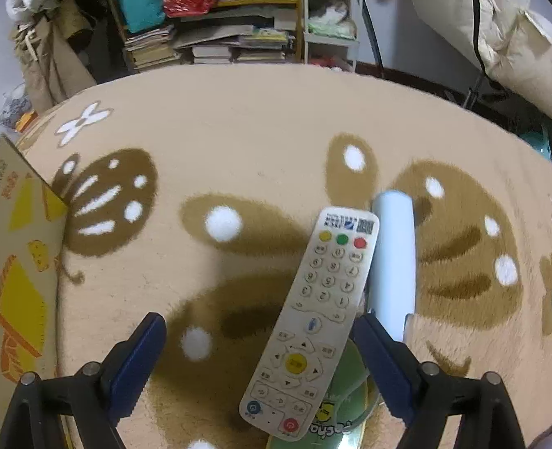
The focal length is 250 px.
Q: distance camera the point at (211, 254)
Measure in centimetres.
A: roughly 16.6 centimetres
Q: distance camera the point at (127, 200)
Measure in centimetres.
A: roughly 18.6 centimetres
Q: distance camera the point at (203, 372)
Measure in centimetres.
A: roughly 13.0 centimetres
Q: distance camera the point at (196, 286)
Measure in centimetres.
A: roughly 15.6 centimetres
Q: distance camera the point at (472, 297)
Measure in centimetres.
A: roughly 14.6 centimetres
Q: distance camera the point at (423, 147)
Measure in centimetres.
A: roughly 22.0 centimetres
